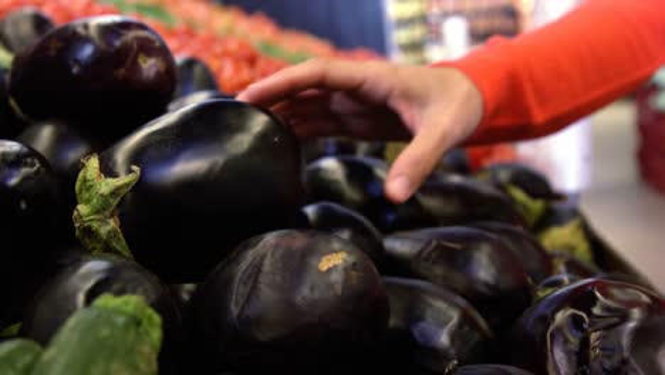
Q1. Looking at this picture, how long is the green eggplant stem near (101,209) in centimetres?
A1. 6.5 cm

